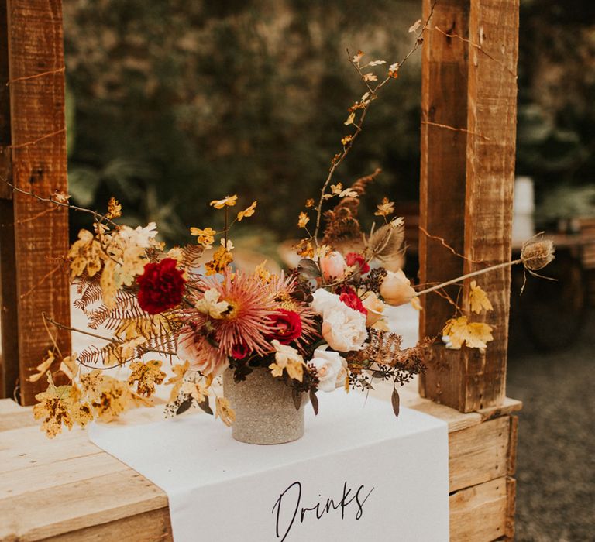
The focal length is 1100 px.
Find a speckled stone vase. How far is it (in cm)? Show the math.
Location: (263, 409)
Edges: (223, 373), (297, 439)
Apparent size = √((297 − 223)² + (439 − 373)²) = 99 px
True size ≈ 15.1 cm
Distance = focal length × true size ÷ apparent size = 1100 × 15.1 ÷ 99 = 167.8 cm
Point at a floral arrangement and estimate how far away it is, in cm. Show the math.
Location: (244, 305)
Edges: (31, 379), (546, 243)
Apparent size = √((546 − 31)² + (379 − 243)²) = 533 px
True size ≈ 79.4 cm
Distance = focal length × true size ÷ apparent size = 1100 × 79.4 ÷ 533 = 163.9 cm
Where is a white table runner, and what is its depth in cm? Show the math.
Location: (297, 477)
Edges: (90, 437), (446, 480)
Apparent size = √((446 − 90)² + (480 − 437)²) = 359 px
True size ≈ 56.0 cm
Distance = focal length × true size ÷ apparent size = 1100 × 56.0 ÷ 359 = 171.6 cm
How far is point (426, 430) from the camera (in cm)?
181.7
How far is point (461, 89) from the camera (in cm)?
199.5
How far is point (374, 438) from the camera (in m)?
1.761
